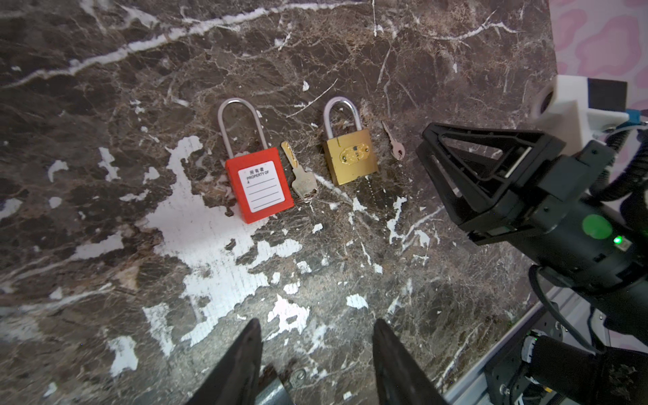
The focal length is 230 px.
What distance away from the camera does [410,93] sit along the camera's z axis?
25.9cm

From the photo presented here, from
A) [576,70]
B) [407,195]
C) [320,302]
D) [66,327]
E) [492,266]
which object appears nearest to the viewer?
[66,327]

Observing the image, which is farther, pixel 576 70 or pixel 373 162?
pixel 576 70

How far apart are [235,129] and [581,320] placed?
2.227 ft

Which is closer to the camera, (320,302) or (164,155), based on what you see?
(164,155)

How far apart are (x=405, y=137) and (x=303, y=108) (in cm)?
12.3

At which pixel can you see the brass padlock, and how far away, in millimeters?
[351,159], 204 millimeters

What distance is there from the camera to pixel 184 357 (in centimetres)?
16.3

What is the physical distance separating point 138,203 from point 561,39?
0.74 meters

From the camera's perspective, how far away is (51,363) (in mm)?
134

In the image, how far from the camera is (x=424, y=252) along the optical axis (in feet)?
0.87

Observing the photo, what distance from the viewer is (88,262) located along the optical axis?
5.59 inches

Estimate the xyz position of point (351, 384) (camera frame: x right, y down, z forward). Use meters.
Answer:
(0.036, 0.166, 0.221)

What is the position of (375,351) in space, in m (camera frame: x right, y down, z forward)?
(0.024, 0.055, 0.089)

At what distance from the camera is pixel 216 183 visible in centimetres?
17.3

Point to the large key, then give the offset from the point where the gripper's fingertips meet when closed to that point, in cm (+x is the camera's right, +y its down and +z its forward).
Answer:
(299, 171), offset (-1.3, -7.6, 10.5)

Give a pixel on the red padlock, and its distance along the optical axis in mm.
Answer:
(260, 186), 167 mm

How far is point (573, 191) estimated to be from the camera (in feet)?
0.45

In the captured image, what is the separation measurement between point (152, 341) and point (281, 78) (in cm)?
21.0

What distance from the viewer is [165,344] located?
15.9cm
